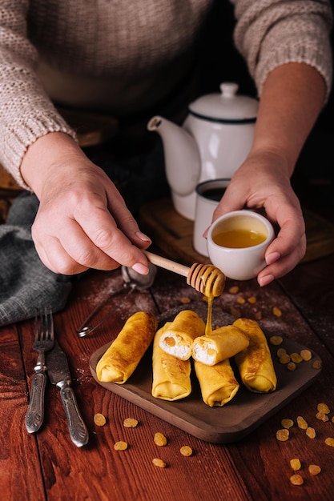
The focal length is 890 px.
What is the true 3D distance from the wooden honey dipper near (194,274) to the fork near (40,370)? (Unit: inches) About 7.8 in
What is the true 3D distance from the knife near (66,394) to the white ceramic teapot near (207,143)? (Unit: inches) About 18.2 in
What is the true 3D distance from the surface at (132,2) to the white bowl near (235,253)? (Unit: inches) About 19.5 in
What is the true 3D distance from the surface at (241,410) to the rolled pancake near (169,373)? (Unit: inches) About 3.2 in
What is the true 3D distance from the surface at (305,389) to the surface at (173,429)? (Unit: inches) About 6.0 in
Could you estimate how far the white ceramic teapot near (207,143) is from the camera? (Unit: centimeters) About 123.8 cm
